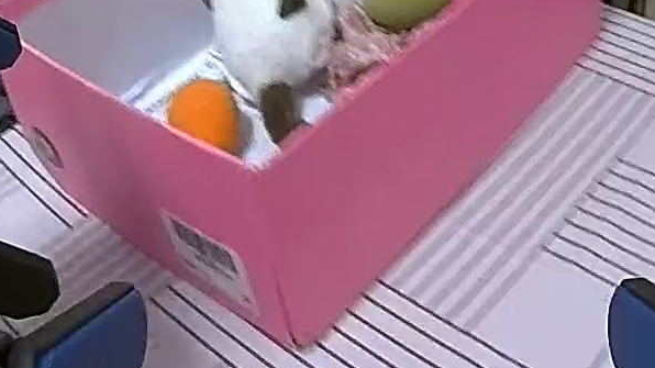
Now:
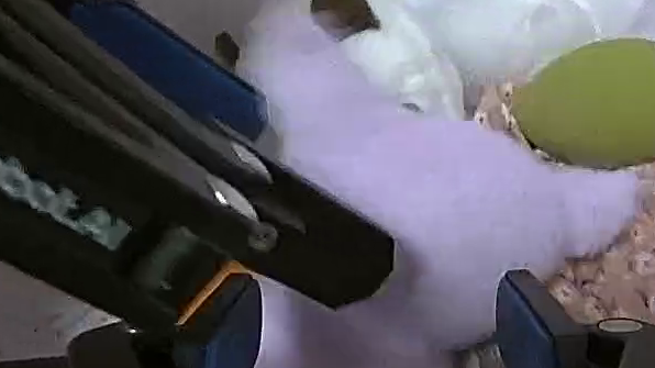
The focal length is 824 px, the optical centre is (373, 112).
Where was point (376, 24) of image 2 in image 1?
out of view
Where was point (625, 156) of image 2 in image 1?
[418, 14]
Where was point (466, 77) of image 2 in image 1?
[335, 2]
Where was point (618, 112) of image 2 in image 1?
out of view
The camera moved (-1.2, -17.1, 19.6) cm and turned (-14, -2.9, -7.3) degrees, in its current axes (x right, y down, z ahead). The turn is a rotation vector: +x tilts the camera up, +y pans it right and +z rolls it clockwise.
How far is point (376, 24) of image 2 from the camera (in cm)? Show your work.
In image 1: out of view, so can't triangulate
Depth by eye ~ 22.6 cm
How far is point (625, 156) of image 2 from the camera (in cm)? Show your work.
In image 1: (418, 14)
Lens distortion: too large to triangulate
Depth by eye ~ 23.4 cm
